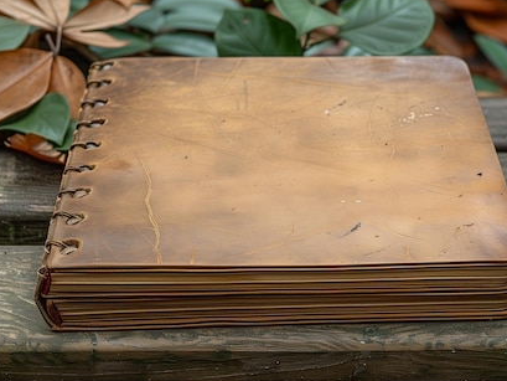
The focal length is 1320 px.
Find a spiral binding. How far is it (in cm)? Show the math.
Position in the image: (81, 169)
Edges: (44, 273), (103, 62)
Apparent size = √((103 − 44)² + (273 − 62)²) = 219 px
Actual size ≈ 13.2 cm
Depth = focal length × actual size / apparent size = 1320 × 13.2 / 219 = 79.6 cm
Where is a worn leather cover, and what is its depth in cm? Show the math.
Position in the image: (279, 191)
Edges: (60, 199), (506, 188)
Apparent size = √((506 − 60)² + (199 − 188)²) = 446 px
Actual size ≈ 27.0 cm
Depth = focal length × actual size / apparent size = 1320 × 27.0 / 446 = 79.9 cm
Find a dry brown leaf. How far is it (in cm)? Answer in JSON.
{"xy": [1, 86], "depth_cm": 95.9}
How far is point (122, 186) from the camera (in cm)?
79.9
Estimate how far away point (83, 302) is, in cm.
76.4
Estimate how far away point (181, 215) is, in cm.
77.8
